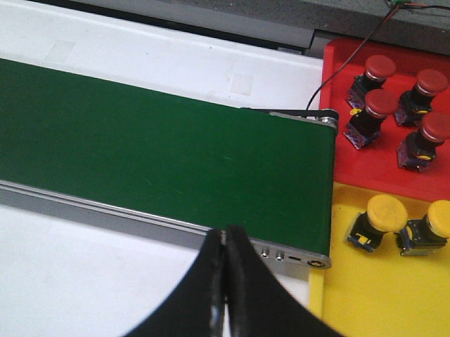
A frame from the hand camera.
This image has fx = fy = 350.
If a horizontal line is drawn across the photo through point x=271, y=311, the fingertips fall above it.
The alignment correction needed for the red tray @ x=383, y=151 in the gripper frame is 20.6 cm right and 7.9 cm down.
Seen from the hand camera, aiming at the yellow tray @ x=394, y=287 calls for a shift down.
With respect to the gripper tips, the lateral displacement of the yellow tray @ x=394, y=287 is 17.5 cm right.
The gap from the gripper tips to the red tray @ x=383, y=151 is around 40.2 cm.
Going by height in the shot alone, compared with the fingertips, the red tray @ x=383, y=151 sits higher.
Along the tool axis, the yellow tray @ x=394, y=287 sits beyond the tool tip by 20.0 cm.
